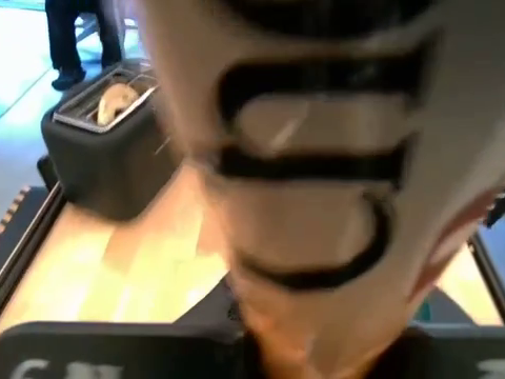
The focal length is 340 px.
[request] Estimate the camera's range to the black toaster. Tell me briefly.
[reply] The black toaster lies at roughly 17.9 inches from the camera.
[request] What's the black toaster's width? Tell me briefly.
[reply] The estimated width of the black toaster is 6.8 inches.
